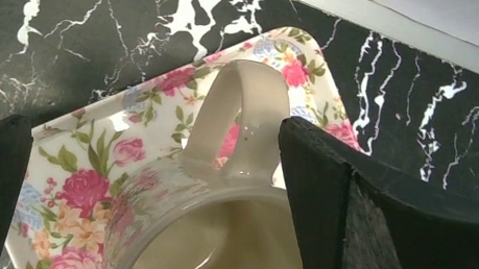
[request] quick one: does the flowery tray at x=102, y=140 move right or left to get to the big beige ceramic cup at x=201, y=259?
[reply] Right
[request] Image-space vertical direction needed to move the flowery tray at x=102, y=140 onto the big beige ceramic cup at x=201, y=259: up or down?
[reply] Down
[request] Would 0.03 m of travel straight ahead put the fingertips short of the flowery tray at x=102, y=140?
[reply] Yes
